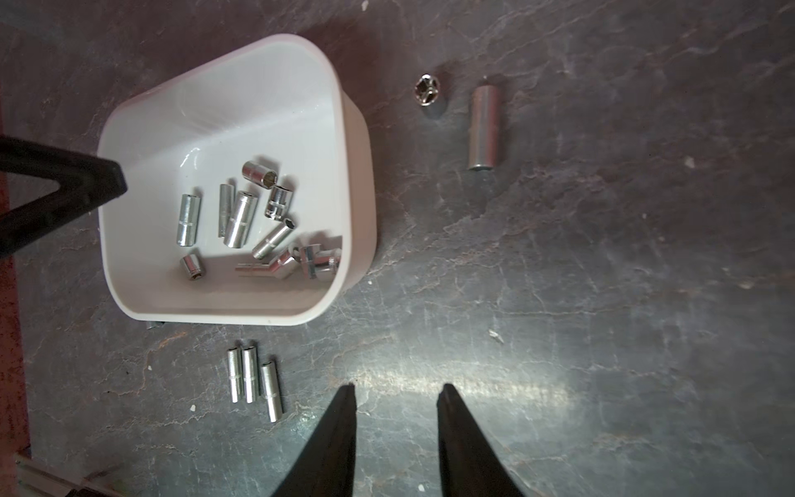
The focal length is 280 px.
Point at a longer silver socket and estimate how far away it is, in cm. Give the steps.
Pixel: (238, 225)
Opposite edges: (231, 247), (248, 193)
Apparent size = √((248 - 231)² + (247 - 193)²) = 57 px
True size ≈ 5.3 cm
Depth = focal length · true size / apparent size = 280 · 5.3 / 57 = 26.0 cm
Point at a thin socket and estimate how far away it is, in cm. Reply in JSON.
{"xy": [484, 126], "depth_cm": 17.2}
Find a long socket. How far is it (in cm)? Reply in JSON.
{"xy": [249, 353], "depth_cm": 26.4}
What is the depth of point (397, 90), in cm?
21.0
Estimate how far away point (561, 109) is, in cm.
17.2
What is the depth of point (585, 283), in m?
0.171
